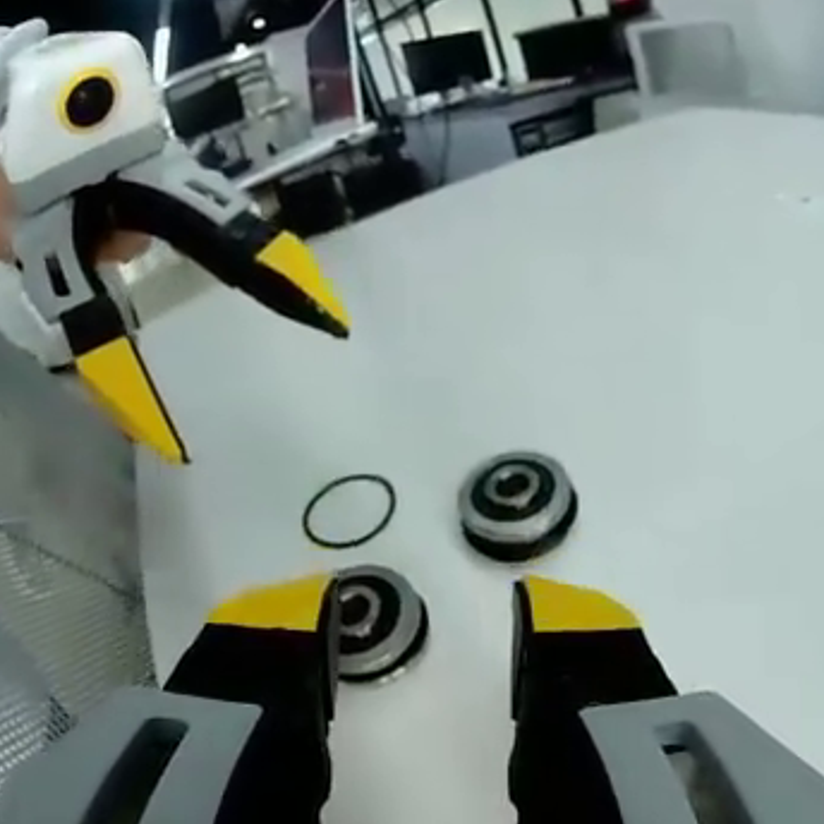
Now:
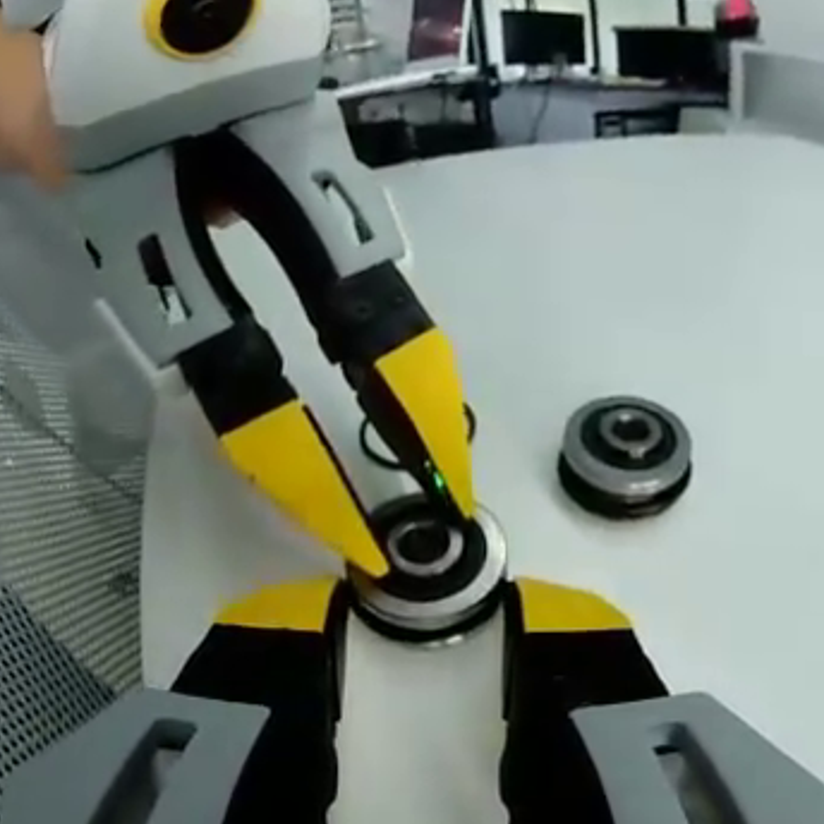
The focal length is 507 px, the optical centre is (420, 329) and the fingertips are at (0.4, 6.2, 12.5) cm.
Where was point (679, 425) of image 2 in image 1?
[558, 468]
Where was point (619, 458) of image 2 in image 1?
[506, 512]
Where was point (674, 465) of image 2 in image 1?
[557, 505]
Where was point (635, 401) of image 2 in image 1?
[519, 455]
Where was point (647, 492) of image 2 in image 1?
[540, 531]
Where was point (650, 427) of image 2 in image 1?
[529, 479]
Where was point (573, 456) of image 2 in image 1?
[468, 517]
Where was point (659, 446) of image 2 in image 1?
[540, 493]
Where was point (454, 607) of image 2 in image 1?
[385, 652]
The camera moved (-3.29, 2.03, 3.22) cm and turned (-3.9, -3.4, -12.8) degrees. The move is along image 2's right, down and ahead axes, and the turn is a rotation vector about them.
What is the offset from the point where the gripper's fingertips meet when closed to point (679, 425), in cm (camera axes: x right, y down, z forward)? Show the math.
Same point in image 1: (558, 468)
Lens distortion: too large to triangulate
Estimated depth ~ 14.7 cm
Right of the camera ~ 8.4 cm
Down from the camera ~ 3.1 cm
Offset = (right, down, depth) - fingertips = (8.4, 3.1, 14.7) - (0.4, 6.2, 12.5) = (8.0, -3.1, 2.2) cm
Between the fingers? no
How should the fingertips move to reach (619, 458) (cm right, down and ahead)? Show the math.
Same point in image 1: (506, 512)
Lens distortion: too large to triangulate
Estimated depth ~ 13.9 cm
Right of the camera ~ 5.9 cm
Down from the camera ~ 3.8 cm
Offset = (right, down, depth) - fingertips = (5.9, 3.8, 13.9) - (0.4, 6.2, 12.5) = (5.5, -2.4, 1.4) cm
Between the fingers? no
